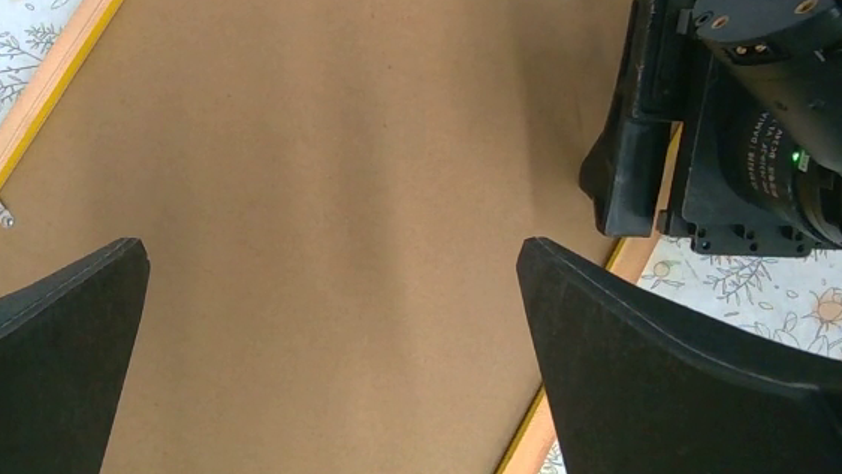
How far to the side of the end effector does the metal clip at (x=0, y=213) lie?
From here, 19.3 centimeters to the left.
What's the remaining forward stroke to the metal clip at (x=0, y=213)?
Estimated 12.9 centimeters.
